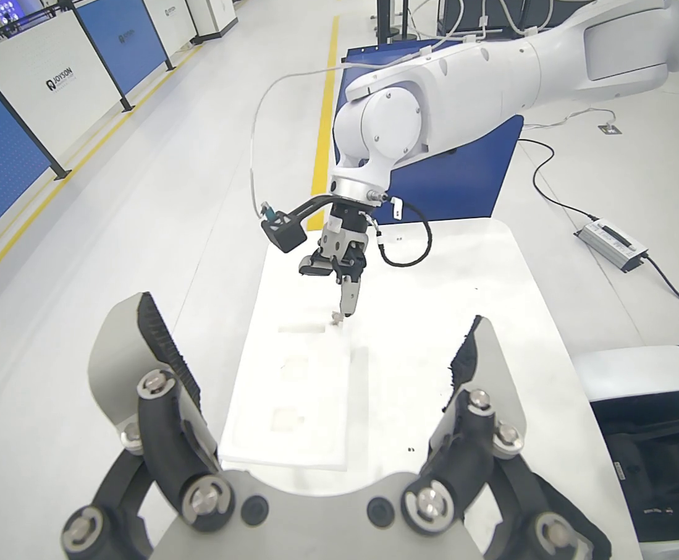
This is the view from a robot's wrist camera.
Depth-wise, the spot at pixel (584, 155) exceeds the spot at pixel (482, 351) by 1.8 m.
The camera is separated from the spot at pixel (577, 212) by 1.6 m.
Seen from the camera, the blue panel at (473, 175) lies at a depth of 0.7 m.
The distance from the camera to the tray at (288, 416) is 0.5 m.
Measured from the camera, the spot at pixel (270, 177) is 2.1 m away.
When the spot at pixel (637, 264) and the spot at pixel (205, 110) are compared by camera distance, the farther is the spot at pixel (205, 110).
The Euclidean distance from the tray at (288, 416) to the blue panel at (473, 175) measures 0.7 m.
